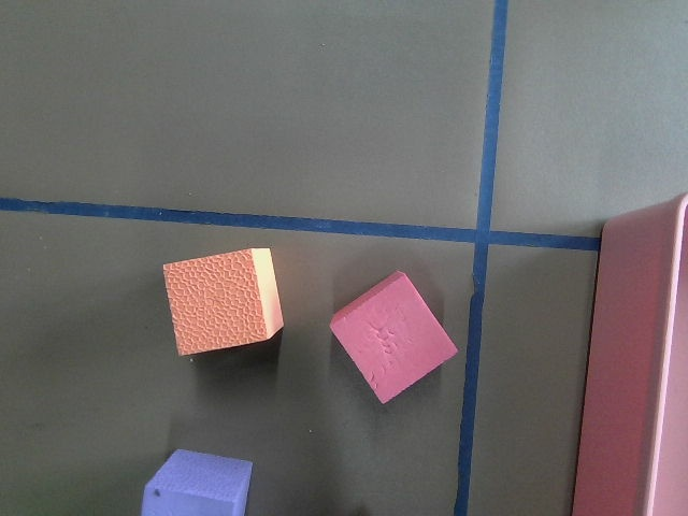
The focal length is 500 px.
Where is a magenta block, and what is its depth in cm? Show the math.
Pixel: (388, 330)
Edge pixels: (364, 295), (420, 377)
Span in pixels = √((420 − 364)² + (377 − 295)²) = 99 px
Physical span ≈ 6.4 cm
Depth = focal length × physical span ÷ span in pixels = 500 × 6.4 ÷ 99 = 32.3 cm
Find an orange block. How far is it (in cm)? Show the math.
Pixel: (223, 296)
Edge pixels: (215, 256), (232, 347)
Span in pixels = √((232 − 215)² + (347 − 256)²) = 93 px
Physical span ≈ 5.9 cm
Depth = focal length × physical span ÷ span in pixels = 500 × 5.9 ÷ 93 = 31.7 cm
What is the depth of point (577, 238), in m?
0.37
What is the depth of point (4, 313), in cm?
38.4
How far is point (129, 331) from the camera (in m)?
0.38
